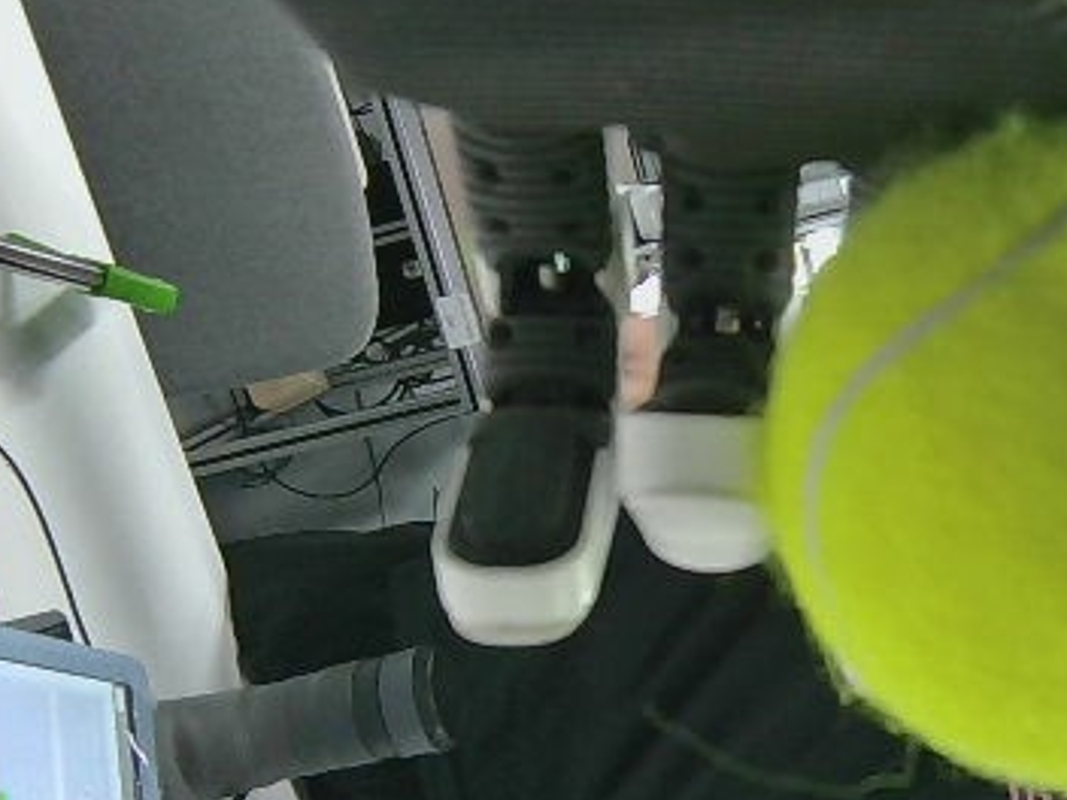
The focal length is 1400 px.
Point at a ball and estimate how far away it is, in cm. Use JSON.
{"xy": [977, 486], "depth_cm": 18.1}
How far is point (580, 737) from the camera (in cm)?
124.2
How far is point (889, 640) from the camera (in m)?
0.199
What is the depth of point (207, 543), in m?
1.229
